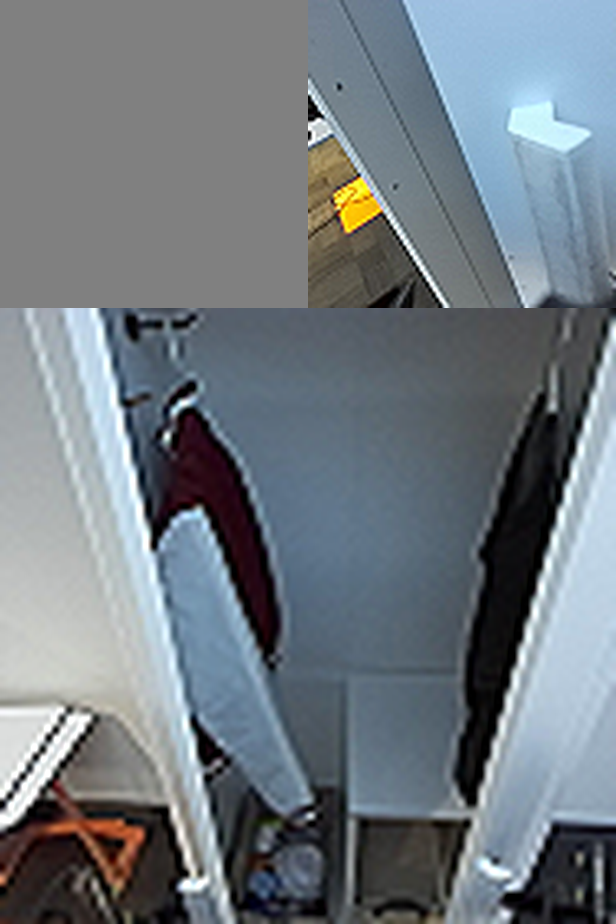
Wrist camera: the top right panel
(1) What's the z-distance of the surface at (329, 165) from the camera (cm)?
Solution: 278 centimeters
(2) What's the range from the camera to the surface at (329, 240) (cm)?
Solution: 182 centimeters
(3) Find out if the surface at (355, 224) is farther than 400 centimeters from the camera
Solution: no
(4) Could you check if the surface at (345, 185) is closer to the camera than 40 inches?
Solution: no
